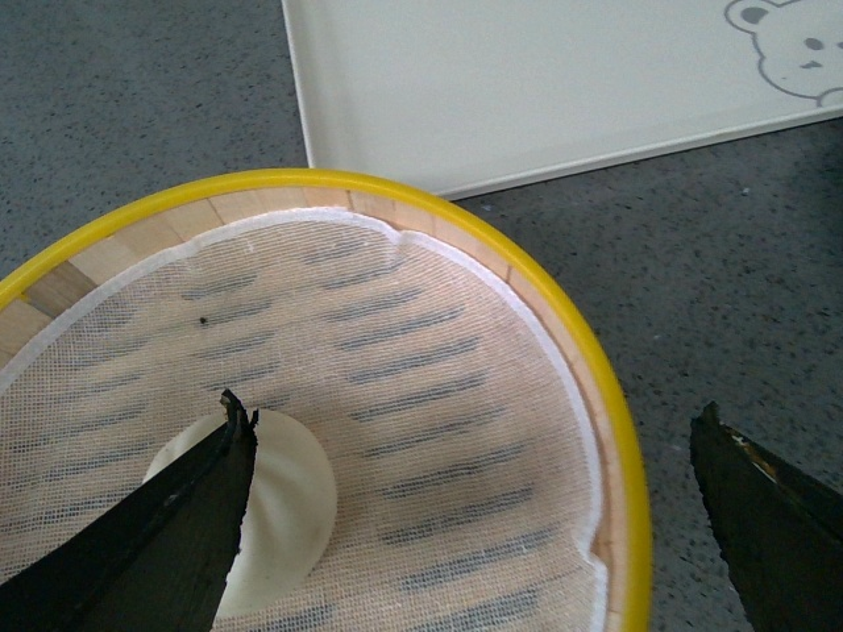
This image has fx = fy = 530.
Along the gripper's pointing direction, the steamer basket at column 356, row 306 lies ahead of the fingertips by 10.4 centimetres.
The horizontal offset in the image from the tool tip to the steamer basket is 3.4 centimetres to the left.
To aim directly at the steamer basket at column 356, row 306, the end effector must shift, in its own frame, down.
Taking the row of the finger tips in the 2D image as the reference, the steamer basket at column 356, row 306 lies above it.
